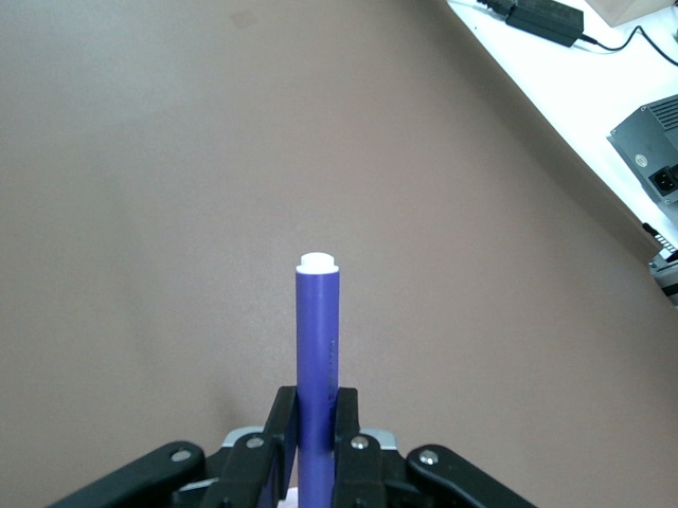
How far from the camera would you say pixel column 311, row 59 is? Roughly is fine.
Answer:
~19 inches.
Depth to pixel column 362, row 112, please. Roughly is fine.
Answer:
~18 inches.
Which is further off, pixel column 590, row 123 or pixel column 237, row 46?
Answer:
Pixel column 590, row 123.
depth of pixel column 450, row 156
Roughly is fine.
Answer:
~18 inches.
what depth is pixel column 550, row 141 at
Roughly is fine.
Answer:
~20 inches.
distance camera pixel column 452, row 185
Roughly is fine.
Answer:
~17 inches.
